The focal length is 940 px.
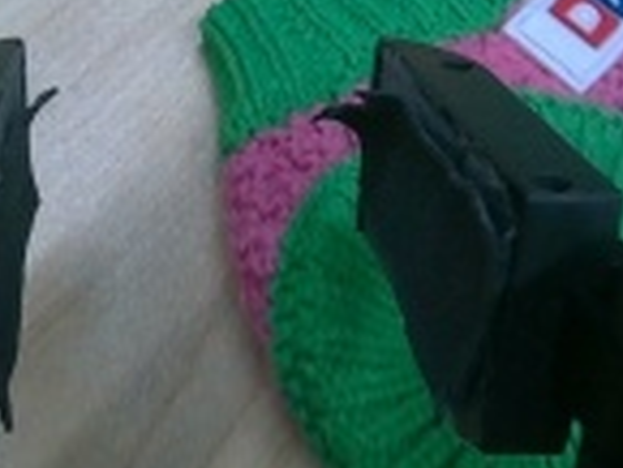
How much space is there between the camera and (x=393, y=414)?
115 mm

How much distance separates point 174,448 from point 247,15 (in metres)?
0.061

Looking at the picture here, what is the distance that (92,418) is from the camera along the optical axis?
113 millimetres

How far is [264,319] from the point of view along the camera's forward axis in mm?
118

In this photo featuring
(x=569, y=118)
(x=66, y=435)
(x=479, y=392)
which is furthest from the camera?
(x=569, y=118)

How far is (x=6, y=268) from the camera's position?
8.4 centimetres

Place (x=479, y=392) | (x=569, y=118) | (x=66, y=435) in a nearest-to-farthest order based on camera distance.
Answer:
(x=479, y=392) → (x=66, y=435) → (x=569, y=118)

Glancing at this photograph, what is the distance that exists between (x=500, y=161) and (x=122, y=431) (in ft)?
0.189

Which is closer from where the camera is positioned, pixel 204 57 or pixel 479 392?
pixel 479 392

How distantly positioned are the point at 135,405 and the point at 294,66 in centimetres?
5.1

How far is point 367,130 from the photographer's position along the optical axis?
0.336ft

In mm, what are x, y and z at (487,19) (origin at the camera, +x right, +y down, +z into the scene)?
(25, -31, 139)

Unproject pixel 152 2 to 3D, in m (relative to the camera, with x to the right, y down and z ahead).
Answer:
(-0.024, -0.034, 0.135)

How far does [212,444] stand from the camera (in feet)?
0.377

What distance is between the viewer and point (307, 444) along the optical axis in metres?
0.117

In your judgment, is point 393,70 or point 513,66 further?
point 513,66

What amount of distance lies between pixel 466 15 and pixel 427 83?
50 mm

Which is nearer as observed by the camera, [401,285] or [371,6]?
[401,285]

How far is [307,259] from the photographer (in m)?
0.118

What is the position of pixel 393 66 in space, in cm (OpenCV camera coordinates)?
(0.8, -1.7, 9.8)

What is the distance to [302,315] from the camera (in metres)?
0.117

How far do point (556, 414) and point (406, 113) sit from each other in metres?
0.030
